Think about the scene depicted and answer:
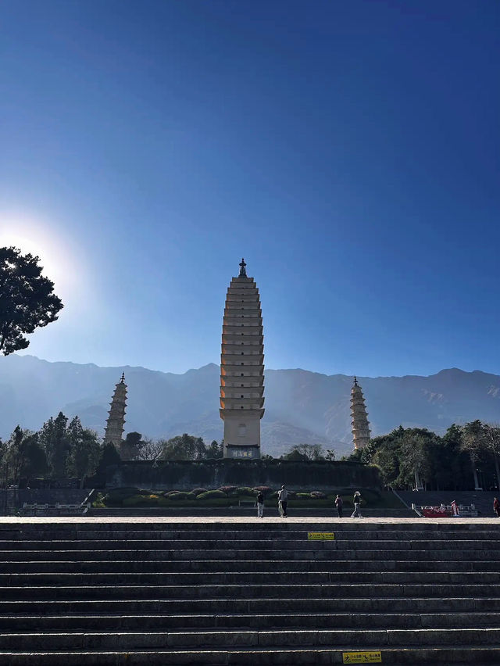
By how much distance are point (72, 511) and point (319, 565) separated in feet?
88.1

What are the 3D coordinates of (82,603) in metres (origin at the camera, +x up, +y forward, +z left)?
(-5.32, 9.81, 3.29)

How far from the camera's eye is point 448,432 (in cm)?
5406

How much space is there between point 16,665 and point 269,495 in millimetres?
32758

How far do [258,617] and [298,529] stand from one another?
13.0 feet

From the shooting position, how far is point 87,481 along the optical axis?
47.2m

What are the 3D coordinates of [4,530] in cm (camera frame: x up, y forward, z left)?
(-515, 1304, 642)

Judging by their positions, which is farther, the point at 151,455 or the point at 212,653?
the point at 151,455

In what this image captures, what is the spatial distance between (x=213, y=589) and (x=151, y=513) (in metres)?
25.1

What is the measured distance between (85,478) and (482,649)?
4481cm

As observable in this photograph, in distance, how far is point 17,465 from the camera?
47438 millimetres

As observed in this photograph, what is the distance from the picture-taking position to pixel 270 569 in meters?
11.4

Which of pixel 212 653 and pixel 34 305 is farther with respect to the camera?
pixel 34 305

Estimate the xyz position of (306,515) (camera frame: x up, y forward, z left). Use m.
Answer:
(-12.32, 33.72, -3.83)

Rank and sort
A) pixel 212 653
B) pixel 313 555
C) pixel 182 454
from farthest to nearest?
1. pixel 182 454
2. pixel 313 555
3. pixel 212 653

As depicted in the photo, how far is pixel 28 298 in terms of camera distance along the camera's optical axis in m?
35.3

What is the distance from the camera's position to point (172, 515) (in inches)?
1273

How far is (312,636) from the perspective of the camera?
9.12m

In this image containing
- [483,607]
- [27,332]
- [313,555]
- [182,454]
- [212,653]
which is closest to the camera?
[212,653]

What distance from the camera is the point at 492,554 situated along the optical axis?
12.4 m

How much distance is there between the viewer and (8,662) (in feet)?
27.5

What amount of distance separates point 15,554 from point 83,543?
1.52 meters

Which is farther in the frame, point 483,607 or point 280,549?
point 280,549
